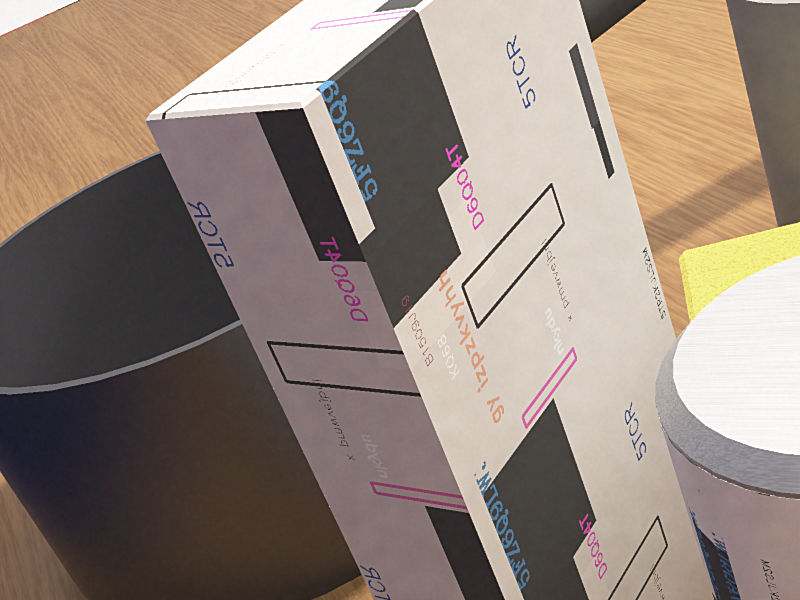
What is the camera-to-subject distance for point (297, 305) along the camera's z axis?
23.3cm

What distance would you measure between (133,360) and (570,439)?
0.912 feet

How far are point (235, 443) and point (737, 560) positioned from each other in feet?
0.603

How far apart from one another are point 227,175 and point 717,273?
0.220 metres

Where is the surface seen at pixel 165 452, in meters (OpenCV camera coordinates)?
(-0.065, 0.042, 0.359)

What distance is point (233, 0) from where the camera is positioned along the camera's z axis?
3.520ft

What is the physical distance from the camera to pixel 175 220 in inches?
19.80

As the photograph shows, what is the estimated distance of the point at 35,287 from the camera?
0.475 metres

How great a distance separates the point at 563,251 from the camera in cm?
26.5

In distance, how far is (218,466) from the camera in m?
0.362

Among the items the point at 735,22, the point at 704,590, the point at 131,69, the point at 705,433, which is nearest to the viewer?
the point at 705,433

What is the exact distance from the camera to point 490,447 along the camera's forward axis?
24.6 centimetres

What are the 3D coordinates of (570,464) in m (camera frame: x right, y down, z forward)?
(0.036, 0.034, 0.270)

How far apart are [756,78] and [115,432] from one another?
23.2 centimetres

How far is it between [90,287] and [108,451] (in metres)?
0.145

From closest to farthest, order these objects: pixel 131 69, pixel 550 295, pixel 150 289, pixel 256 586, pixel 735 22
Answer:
pixel 550 295 → pixel 256 586 → pixel 735 22 → pixel 150 289 → pixel 131 69

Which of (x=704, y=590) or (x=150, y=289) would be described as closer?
(x=704, y=590)

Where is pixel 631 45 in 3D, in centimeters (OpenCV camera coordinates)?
(12.3, -13.5, 68.4)

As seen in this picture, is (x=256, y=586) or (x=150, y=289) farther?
(x=150, y=289)

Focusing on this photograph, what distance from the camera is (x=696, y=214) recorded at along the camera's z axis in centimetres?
50.8

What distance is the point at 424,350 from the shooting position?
0.750 ft

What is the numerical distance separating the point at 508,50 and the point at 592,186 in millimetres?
41
